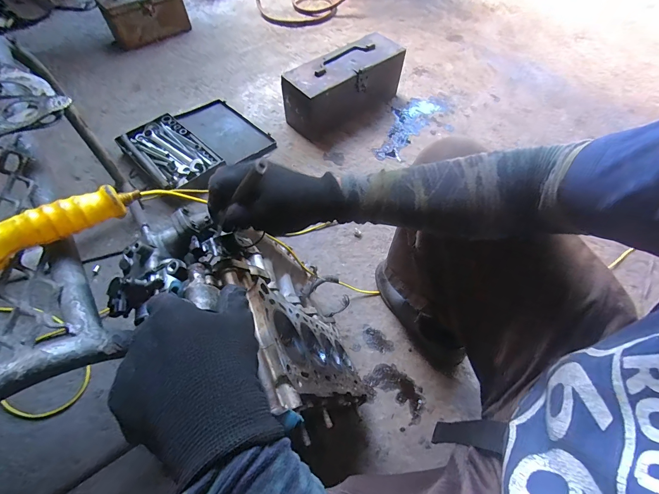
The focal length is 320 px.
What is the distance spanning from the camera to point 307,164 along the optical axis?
106.7 centimetres

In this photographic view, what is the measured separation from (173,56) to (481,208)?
1633mm

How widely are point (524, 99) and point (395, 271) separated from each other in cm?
119.3

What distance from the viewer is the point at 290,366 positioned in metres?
0.342

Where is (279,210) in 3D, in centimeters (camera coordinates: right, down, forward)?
(-5.3, -3.9, 33.4)

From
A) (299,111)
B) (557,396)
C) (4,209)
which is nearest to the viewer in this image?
(557,396)

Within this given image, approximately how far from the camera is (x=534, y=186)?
299mm

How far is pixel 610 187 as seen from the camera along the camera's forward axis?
0.235 meters

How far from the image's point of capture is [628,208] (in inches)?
9.01

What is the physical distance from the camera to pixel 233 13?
165.8 centimetres

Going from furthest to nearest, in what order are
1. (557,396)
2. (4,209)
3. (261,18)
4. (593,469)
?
(261,18), (4,209), (557,396), (593,469)

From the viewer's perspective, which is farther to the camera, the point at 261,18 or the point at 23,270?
the point at 261,18

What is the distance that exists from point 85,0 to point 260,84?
1189mm

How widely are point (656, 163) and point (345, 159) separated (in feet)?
3.045

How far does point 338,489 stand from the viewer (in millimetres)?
316

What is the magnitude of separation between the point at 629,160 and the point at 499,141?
1.092m

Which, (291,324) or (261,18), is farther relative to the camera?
(261,18)

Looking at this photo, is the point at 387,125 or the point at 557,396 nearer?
the point at 557,396

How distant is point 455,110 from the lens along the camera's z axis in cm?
129.7

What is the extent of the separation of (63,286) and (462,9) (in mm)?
2313

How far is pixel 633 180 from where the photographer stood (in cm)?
22.2

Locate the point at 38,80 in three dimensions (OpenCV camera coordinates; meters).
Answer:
(-0.364, -0.208, 0.396)

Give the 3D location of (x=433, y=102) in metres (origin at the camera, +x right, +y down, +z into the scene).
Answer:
(0.429, -0.601, 1.314)
